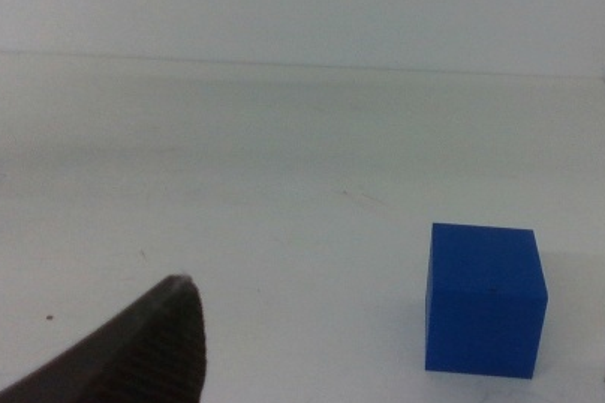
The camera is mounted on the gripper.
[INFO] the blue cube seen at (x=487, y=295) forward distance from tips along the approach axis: 6in
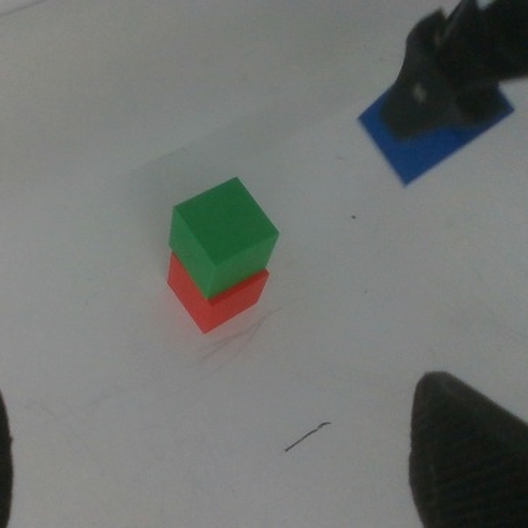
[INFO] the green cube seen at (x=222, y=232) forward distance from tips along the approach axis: 11in
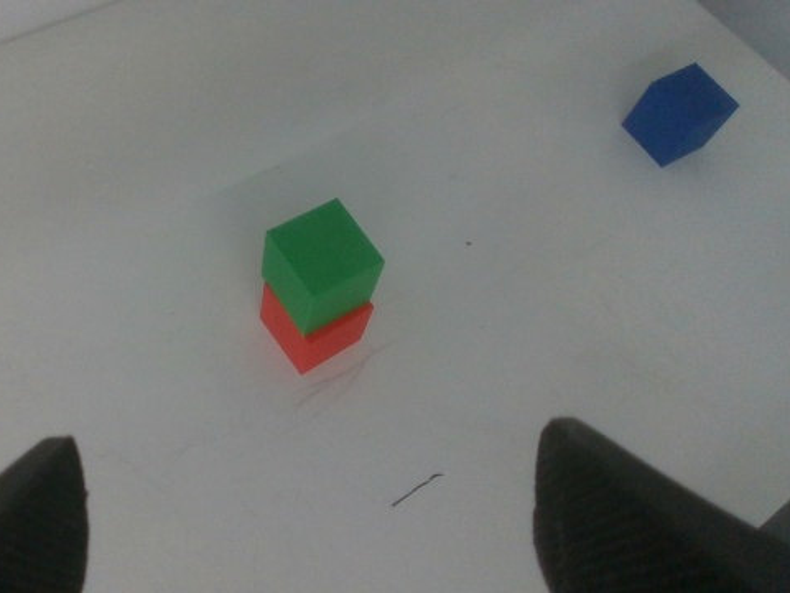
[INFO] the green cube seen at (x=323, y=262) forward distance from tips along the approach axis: 11in
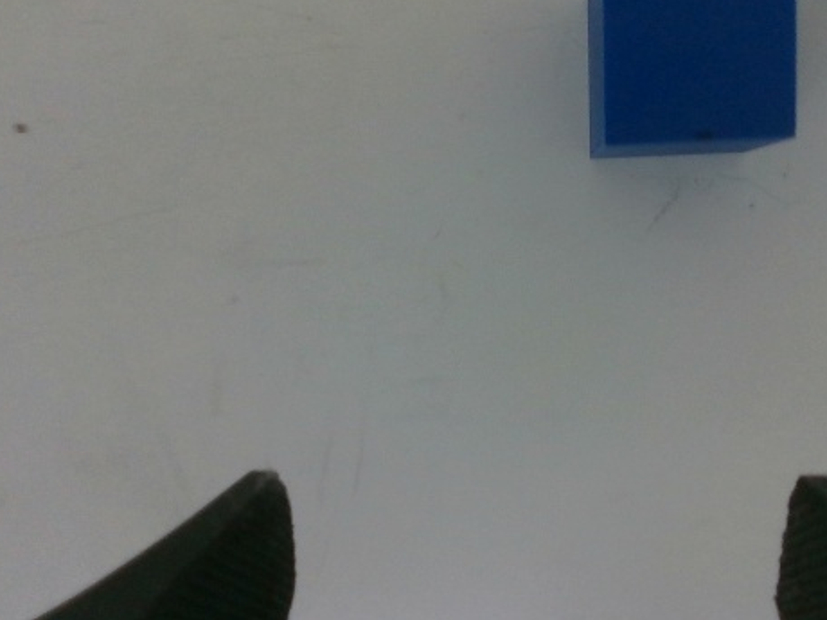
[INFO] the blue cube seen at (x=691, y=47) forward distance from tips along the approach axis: 5in
